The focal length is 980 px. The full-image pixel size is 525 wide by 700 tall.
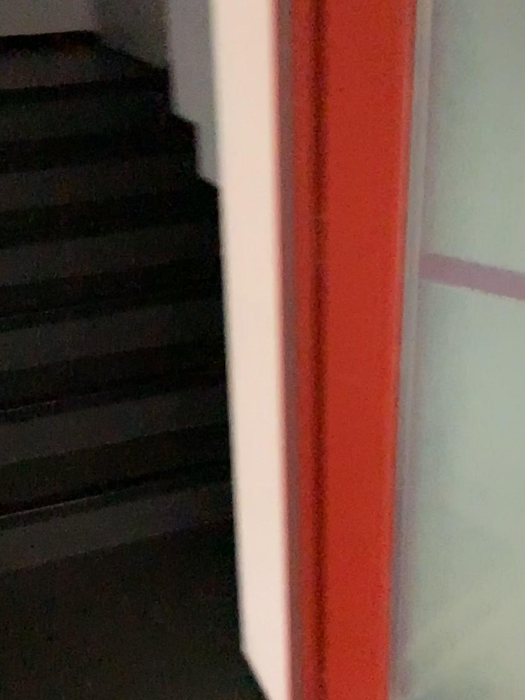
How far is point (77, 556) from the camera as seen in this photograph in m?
2.56

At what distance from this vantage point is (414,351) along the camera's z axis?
4.76ft

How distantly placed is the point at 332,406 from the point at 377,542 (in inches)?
8.9

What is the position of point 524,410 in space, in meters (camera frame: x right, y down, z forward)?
(0.35, 0.08, 1.33)

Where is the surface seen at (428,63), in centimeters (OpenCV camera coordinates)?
(20, -35, 124)

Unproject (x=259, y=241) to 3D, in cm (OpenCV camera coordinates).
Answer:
(-1, -19, 170)

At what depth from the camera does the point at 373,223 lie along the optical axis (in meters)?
1.33

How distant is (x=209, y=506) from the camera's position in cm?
268

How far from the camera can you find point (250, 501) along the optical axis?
2.01 m

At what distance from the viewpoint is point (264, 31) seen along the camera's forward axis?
4.90 ft

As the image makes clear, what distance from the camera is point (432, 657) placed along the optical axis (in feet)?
5.17

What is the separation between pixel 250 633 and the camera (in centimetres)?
212

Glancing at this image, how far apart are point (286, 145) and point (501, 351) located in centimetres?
44

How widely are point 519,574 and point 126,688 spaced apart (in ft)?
3.54

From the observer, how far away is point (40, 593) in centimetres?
245
